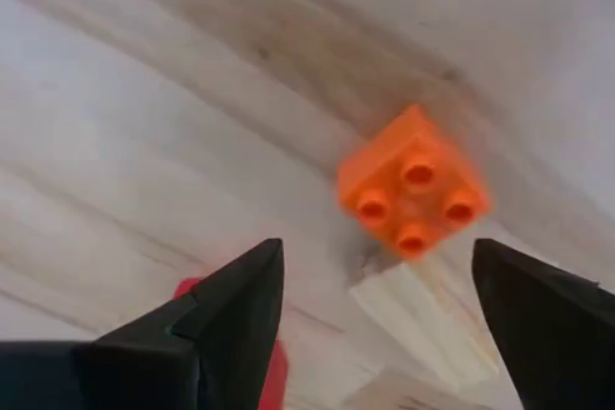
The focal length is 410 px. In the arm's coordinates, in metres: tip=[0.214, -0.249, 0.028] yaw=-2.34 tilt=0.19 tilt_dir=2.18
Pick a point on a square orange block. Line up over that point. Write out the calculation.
Square orange block: pixel (411, 195)
Going straight down, the gripper lands at: (385, 240)
Error right in the image ~ 0.007 m
Error up in the image ~ 0.015 m
Image right, in the arm's axes = (cos(yaw), sin(yaw)) = (cos(-2.34), sin(-2.34)) = (-0.696, -0.718)
Image up, in the arm's axes = (-sin(yaw), cos(yaw)) = (0.718, -0.696)
Move = error right * image right + error up * image up = 0.007 * (-0.696, -0.718) + 0.015 * (0.718, -0.696) = (0.006, -0.015) m
Goal = tip + move = (0.214, -0.249) + (0.006, -0.015) = (0.220, -0.264) m
Length of the move = sqrt(0.006**2 + (-0.015)**2) = 0.016 m
Lined up already (within 0.02 m)? 0.016 < 0.02, so yes
